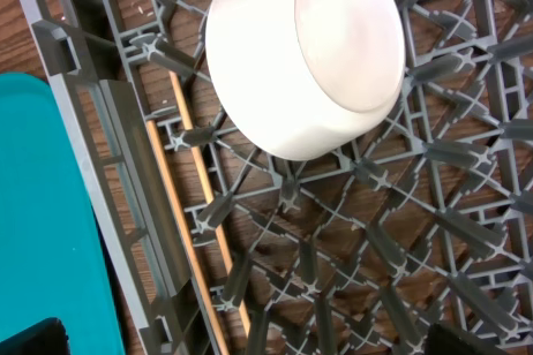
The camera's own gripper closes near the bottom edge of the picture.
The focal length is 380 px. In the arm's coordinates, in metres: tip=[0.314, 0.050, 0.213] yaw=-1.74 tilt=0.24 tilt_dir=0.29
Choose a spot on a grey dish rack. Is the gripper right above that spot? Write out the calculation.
Grey dish rack: pixel (95, 51)
Going straight down, the gripper lands at: (275, 193)
Error right in the picture ~ -0.122 m
Error up in the picture ~ 0.103 m
Picture right, in the arm's axes = (cos(yaw), sin(yaw)) = (cos(-1.74), sin(-1.74)) = (-0.168, -0.986)
Picture up, in the arm's axes = (-sin(yaw), cos(yaw)) = (0.986, -0.168)
Move = error right * picture right + error up * picture up = -0.122 * (-0.168, -0.986) + 0.103 * (0.986, -0.168) = (0.122, 0.103) m
New position = tip + move = (0.314, 0.050) + (0.122, 0.103) = (0.436, 0.153) m
Distance to move = sqrt(0.122**2 + 0.103**2) = 0.160 m
Lined up (within 0.02 m)? 0.160 >= 0.02, so no
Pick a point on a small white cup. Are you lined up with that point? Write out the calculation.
Small white cup: pixel (306, 55)
Going straight down, the gripper lands at: (275, 193)
Error right in the picture ~ 0.017 m
Error up in the picture ~ 0.085 m
Picture right, in the arm's axes = (cos(yaw), sin(yaw)) = (cos(-1.74), sin(-1.74)) = (-0.168, -0.986)
Picture up, in the arm's axes = (-sin(yaw), cos(yaw)) = (0.986, -0.168)
Move = error right * picture right + error up * picture up = 0.017 * (-0.168, -0.986) + 0.085 * (0.986, -0.168) = (0.081, -0.031) m
New position = tip + move = (0.314, 0.050) + (0.081, -0.031) = (0.395, 0.019) m
Distance to move = sqrt(0.081**2 + (-0.031)**2) = 0.087 m
Lined up (within 0.02 m)? 0.087 >= 0.02, so no
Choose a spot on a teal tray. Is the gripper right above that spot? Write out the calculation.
Teal tray: pixel (6, 264)
Going straight down, the gripper lands at: (275, 193)
Error right in the picture ~ -0.258 m
Error up in the picture ~ -0.077 m
Picture right, in the arm's axes = (cos(yaw), sin(yaw)) = (cos(-1.74), sin(-1.74)) = (-0.168, -0.986)
Picture up, in the arm's axes = (-sin(yaw), cos(yaw)) = (0.986, -0.168)
Move = error right * picture right + error up * picture up = -0.258 * (-0.168, -0.986) + (-0.077) * (0.986, -0.168) = (-0.033, 0.267) m
New position = tip + move = (0.314, 0.050) + (-0.033, 0.267) = (0.281, 0.317) m
Distance to move = sqrt((-0.033)**2 + 0.267**2) = 0.269 m
Lined up (within 0.02 m)? 0.269 >= 0.02, so no
